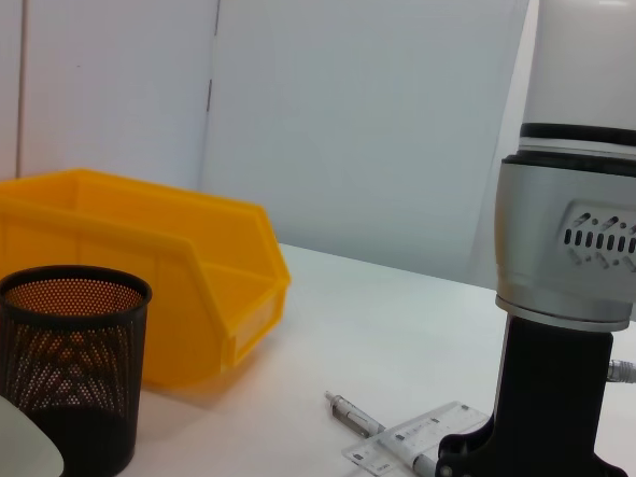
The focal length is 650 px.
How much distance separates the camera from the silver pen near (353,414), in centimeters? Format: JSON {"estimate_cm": 46.8}
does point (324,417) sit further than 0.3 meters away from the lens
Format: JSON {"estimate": true}
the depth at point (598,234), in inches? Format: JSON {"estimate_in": 10.1}
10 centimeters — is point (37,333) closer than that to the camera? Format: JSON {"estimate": false}
